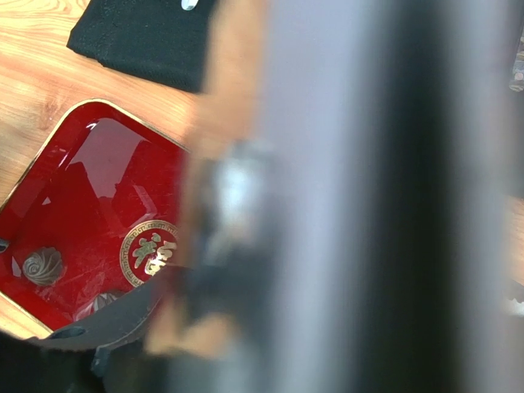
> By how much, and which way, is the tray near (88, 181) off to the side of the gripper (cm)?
left by 12.5
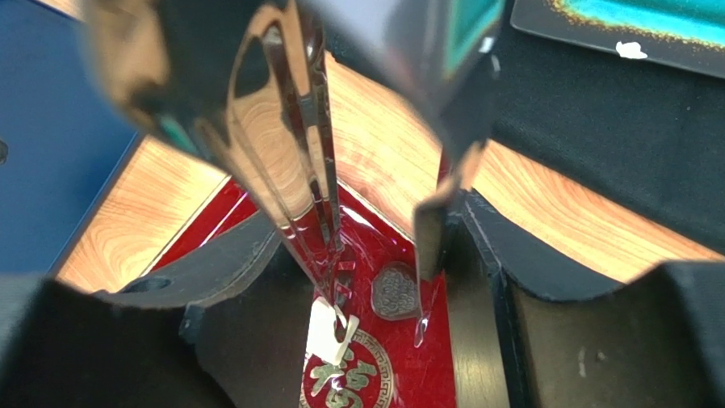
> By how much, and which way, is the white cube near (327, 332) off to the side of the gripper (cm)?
left by 2.6
